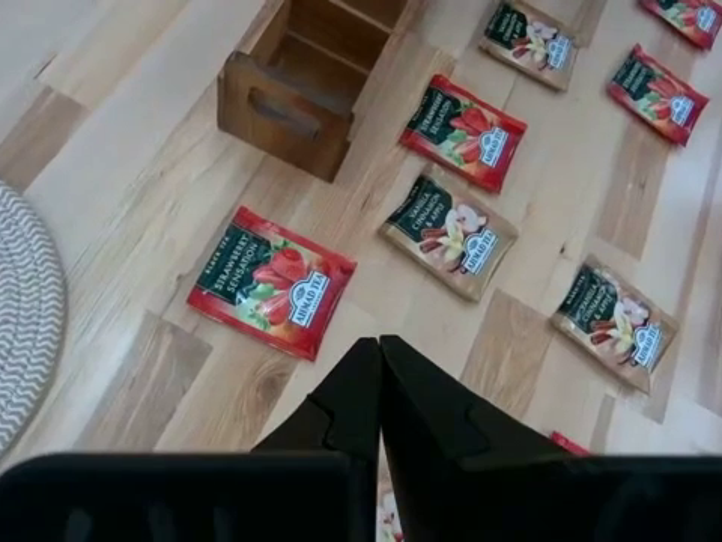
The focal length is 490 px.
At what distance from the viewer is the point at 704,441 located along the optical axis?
0.317 metres

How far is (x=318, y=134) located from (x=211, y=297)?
10.5 cm

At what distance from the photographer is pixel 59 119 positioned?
0.269 m

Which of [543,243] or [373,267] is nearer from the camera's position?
[373,267]

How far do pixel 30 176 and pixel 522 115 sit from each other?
1.047ft

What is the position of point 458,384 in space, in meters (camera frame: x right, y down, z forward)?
(0.016, 0.019, 0.081)

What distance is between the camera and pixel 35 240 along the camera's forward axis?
240 millimetres

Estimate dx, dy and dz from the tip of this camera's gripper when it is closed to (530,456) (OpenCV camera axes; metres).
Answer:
(0.015, 0.002, -0.052)

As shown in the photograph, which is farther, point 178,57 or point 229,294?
point 178,57

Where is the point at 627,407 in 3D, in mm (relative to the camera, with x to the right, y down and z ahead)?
(166, 85, 310)

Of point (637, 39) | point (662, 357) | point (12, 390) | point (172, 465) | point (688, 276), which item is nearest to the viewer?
point (172, 465)

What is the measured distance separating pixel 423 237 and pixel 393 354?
21.4 centimetres

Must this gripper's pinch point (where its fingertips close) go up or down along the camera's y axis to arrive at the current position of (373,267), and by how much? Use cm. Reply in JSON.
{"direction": "up", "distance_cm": 2.2}

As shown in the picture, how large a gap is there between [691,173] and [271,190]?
32.0 centimetres

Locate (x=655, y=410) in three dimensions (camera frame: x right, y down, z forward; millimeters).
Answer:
(185, 88, 314)

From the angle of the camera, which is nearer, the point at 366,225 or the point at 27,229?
the point at 27,229

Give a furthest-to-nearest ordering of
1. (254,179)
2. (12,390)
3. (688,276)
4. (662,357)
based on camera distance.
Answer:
(688,276) → (662,357) → (254,179) → (12,390)

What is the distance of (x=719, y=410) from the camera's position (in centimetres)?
32.7

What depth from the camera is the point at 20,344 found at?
225mm

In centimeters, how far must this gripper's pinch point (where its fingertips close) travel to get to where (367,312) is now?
17.4

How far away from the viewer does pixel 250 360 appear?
25.8cm

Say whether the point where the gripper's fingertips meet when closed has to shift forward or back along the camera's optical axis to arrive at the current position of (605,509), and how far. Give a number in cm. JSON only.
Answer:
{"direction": "back", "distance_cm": 7.3}

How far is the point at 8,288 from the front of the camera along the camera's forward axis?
0.756 feet

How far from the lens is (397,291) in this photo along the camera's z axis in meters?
0.293

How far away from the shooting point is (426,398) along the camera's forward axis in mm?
75

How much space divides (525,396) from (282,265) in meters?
0.164

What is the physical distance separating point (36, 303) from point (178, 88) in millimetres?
150
